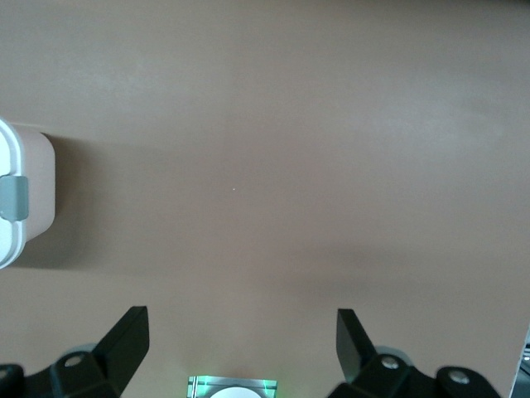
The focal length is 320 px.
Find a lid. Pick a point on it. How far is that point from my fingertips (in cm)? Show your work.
Where the fingertips would meet: pixel (245, 317), depth ≈ 16.4 cm
Lid: pixel (13, 182), depth ≈ 45.3 cm
Forward = object depth - fingertip depth = 45.3 - 16.4 = 28.9 cm
Right of the fingertips ≈ -35.1 cm
Down from the fingertips ≈ -8.5 cm
Total distance = √(forward² + right² + down²) = √(28.9² + (-35.1)² + (-8.5)²) = 46.3 cm
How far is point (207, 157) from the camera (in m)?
0.617
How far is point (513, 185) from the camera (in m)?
0.680
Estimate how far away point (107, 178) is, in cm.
60.7
